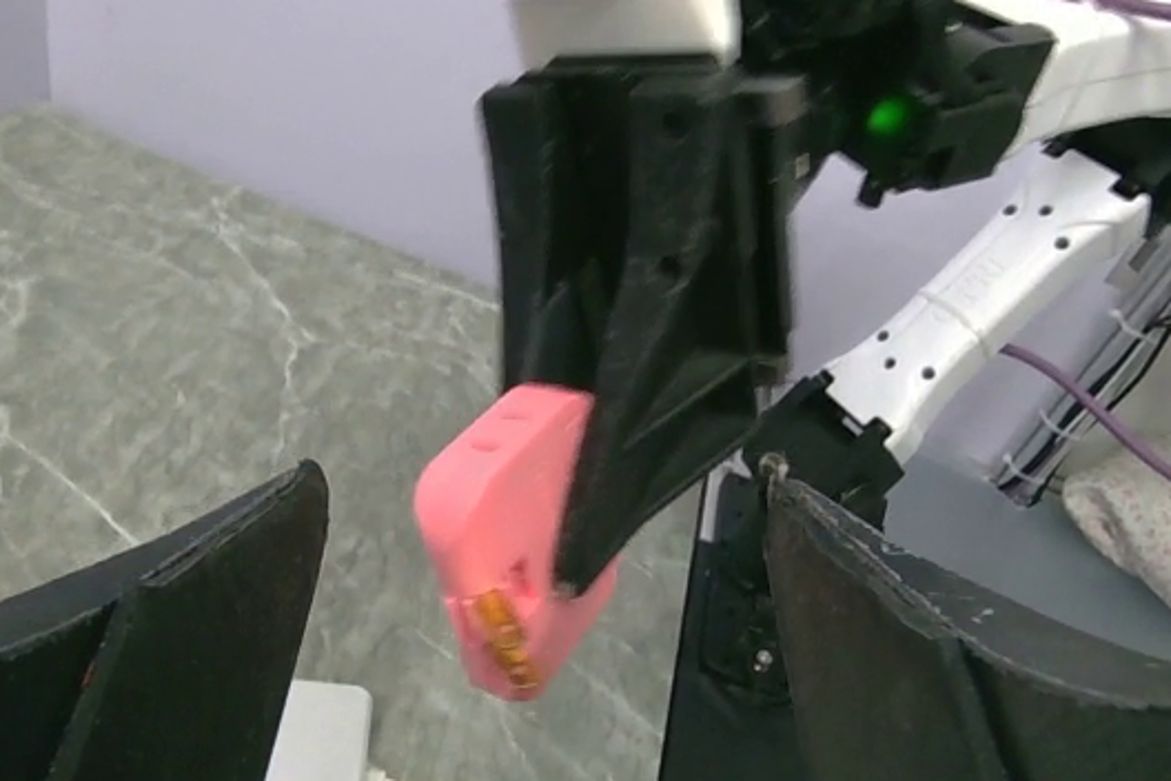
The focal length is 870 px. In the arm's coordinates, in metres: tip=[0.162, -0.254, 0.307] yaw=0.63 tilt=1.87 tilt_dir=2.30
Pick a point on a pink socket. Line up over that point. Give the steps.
Pink socket: pixel (489, 500)
Going straight down, the gripper lands: below the image
Gap right in the image ≈ -0.006 m
Gap up in the image ≈ 0.022 m
Image right, in the arm's axes = (cos(yaw), sin(yaw)) = (cos(0.63), sin(0.63)) = (0.808, 0.589)
Image up, in the arm's axes = (-sin(yaw), cos(yaw)) = (-0.589, 0.808)
Move = gap right · image right + gap up · image up = -0.006 · (0.808, 0.589) + 0.022 · (-0.589, 0.808) = (-0.018, 0.014) m
New position = tip + move = (0.162, -0.254) + (-0.018, 0.014) = (0.144, -0.240) m
Distance to move = √((-0.018)² + 0.014²) = 0.023 m
Already lined up (within 0.02 m)? 0.023 ≥ 0.02, so no
